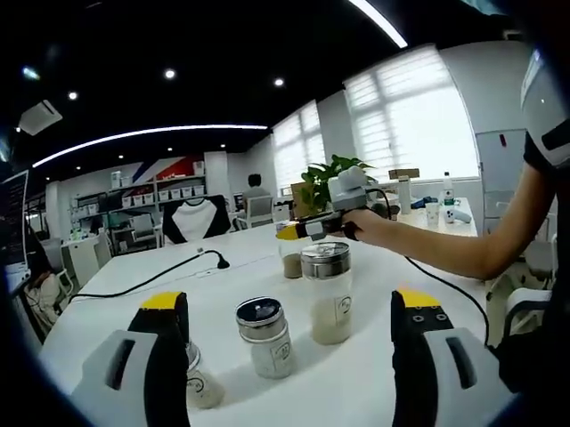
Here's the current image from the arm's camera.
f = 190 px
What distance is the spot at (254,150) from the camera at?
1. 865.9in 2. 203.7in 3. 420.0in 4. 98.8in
2.

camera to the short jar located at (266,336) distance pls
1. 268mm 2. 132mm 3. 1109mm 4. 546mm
2.

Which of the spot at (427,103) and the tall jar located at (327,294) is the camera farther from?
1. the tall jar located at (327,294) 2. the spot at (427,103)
2.

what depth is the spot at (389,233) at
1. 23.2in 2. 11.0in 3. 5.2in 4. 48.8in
2.

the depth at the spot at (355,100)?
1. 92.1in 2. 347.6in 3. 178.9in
1.

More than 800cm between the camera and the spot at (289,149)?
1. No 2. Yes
1.

